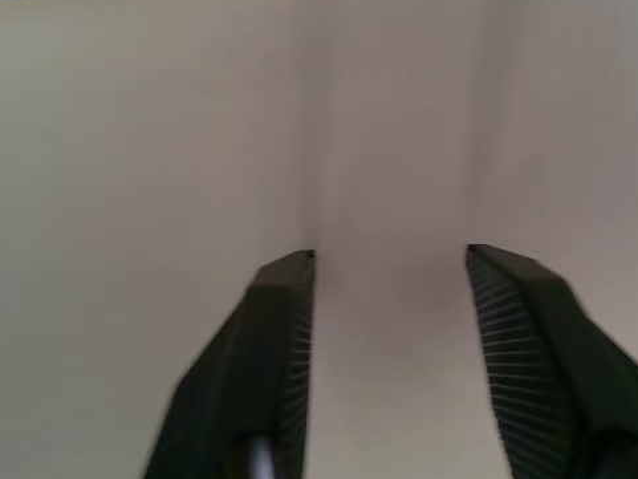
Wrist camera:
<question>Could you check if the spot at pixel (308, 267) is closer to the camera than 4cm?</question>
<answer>No</answer>
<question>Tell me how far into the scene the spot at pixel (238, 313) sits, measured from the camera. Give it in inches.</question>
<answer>3in</answer>
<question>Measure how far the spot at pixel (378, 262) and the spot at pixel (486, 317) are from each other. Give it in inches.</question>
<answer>1in</answer>
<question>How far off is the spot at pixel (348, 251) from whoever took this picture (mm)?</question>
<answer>102mm</answer>
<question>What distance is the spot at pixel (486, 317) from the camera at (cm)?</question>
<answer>9cm</answer>
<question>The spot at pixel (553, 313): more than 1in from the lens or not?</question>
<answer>Yes</answer>
